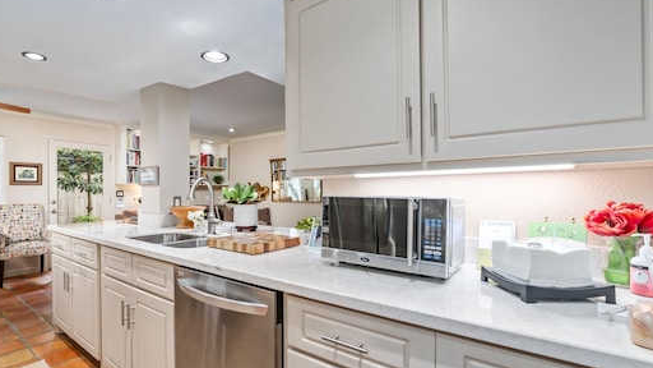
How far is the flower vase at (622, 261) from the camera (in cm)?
107.6
